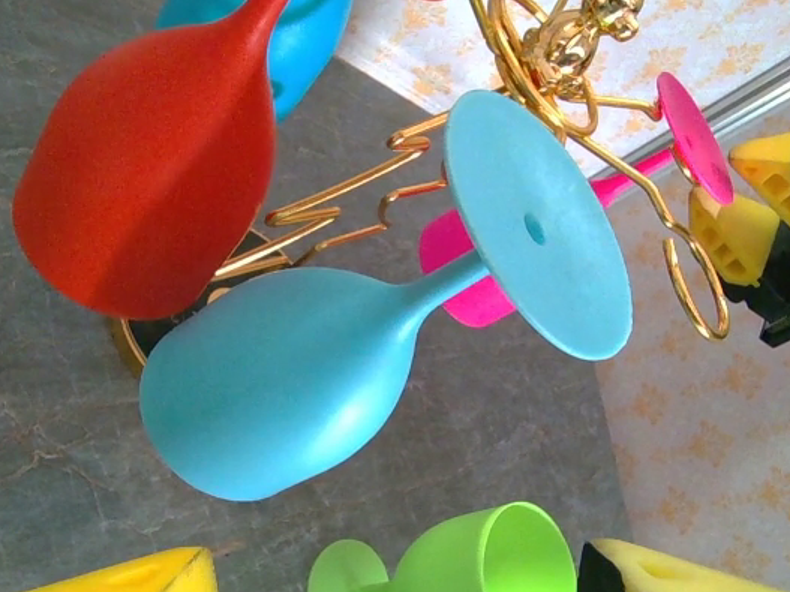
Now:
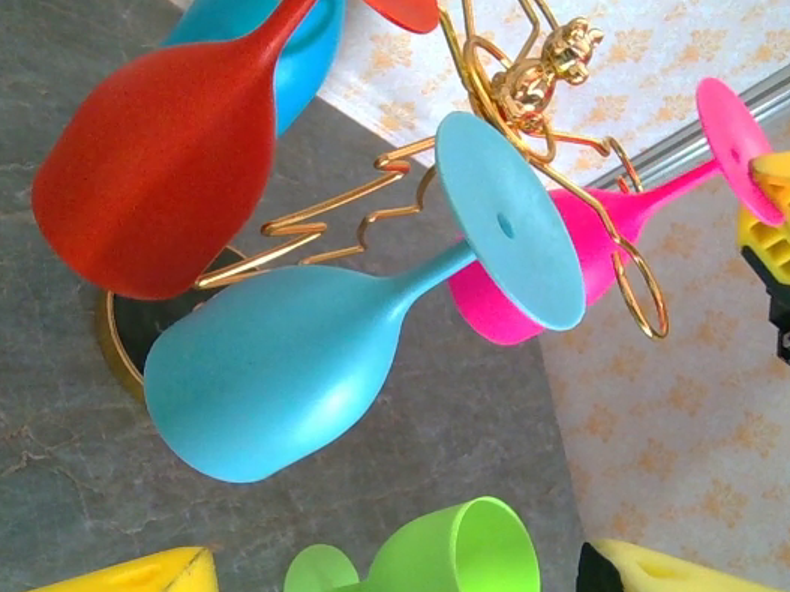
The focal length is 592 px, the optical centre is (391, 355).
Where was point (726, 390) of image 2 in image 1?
[789, 371]
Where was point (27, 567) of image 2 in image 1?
[40, 570]
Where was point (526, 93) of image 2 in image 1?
[564, 53]
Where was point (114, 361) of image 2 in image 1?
[128, 355]
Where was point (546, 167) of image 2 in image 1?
[587, 140]
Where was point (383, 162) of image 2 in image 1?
[397, 141]
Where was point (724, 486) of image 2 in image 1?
[784, 474]
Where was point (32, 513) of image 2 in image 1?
[44, 514]
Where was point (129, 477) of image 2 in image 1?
[146, 474]
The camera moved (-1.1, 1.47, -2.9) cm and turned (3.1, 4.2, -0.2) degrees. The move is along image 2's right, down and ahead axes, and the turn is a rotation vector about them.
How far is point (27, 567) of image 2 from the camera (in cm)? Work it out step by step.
In image 1: (40, 570)
Lens distortion: small
With the camera's turn undone = (40, 570) rotated by (-3.1, -4.2, 0.2) degrees = (-31, 617)
Parallax in x = -31 - 27 = -58 px
Pixels from centre = -31 - 391 = -422 px
Depth = (focal length × move right - pixels from centre × move ahead) / parallax = (592 × (-1.1) - (-422) × (-2.9)) / (-58) = (-651.2 - 1223.8) / (-58) = -1875 / (-58) = 32.3 cm
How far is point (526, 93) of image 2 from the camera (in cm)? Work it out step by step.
In image 1: (564, 53)
Lens distortion: small
With the camera's turn undone = (564, 53) rotated by (-3.1, -4.2, 0.2) degrees = (515, 98)
Parallax in x = 515 - 526 = -11 px
Pixels from centre = 515 - 391 = 124 px
Depth = (focal length × move right - pixels from centre × move ahead) / parallax = (592 × (-1.1) - 124 × (-2.9)) / (-11) = (-651.2 - (-359.6)) / (-11) = -291.6 / (-11) = 26.5 cm
